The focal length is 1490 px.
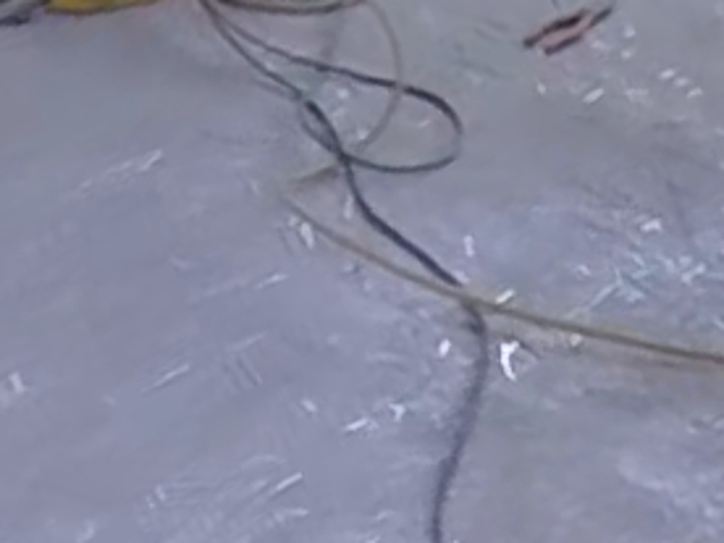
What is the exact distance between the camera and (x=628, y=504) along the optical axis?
121.1 centimetres

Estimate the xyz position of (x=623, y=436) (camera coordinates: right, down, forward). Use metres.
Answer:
(0.226, 0.143, 1.282)

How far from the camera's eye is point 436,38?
1.816 m

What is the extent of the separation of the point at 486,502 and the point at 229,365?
0.897ft

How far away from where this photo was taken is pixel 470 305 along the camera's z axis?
55.97 inches

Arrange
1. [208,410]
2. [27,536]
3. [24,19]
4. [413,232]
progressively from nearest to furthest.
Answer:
[27,536] < [208,410] < [413,232] < [24,19]

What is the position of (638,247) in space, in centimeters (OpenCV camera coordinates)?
(28.3, -2.4, 151.5)

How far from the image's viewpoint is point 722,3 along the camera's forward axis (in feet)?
6.496

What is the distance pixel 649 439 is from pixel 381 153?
49.1cm

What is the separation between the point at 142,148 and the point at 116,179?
0.058 m

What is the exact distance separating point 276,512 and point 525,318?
348 millimetres

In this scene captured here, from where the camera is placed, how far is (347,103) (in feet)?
5.576

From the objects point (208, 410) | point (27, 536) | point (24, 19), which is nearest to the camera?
point (27, 536)

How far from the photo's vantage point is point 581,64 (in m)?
1.822

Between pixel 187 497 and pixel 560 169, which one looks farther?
pixel 560 169

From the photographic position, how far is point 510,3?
1919 millimetres

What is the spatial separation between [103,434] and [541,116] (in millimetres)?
704

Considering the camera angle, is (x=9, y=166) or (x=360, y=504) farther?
(x=9, y=166)

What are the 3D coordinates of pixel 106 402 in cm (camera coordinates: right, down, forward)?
(-21.5, 11.1, 127.4)

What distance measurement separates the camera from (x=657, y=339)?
4.561 ft

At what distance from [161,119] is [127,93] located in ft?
0.196

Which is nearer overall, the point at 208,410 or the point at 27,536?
the point at 27,536

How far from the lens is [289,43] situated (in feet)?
5.913
